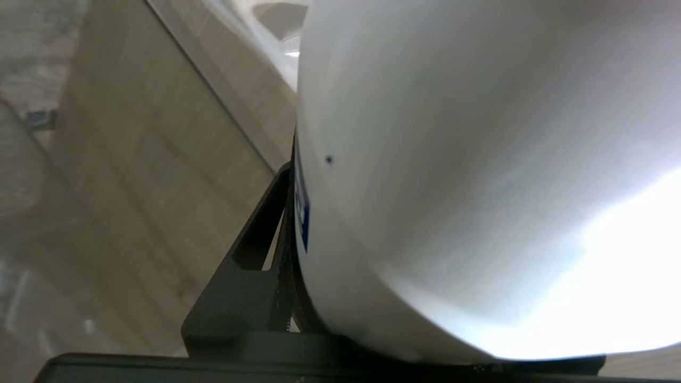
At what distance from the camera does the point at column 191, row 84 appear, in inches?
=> 25.9 in
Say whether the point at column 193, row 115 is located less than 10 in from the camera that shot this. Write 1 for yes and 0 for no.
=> 0
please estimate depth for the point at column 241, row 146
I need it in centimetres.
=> 66.1 cm
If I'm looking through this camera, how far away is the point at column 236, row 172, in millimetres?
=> 699 mm
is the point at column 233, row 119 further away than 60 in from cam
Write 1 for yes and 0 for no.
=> 0
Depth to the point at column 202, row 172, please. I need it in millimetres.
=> 746 mm
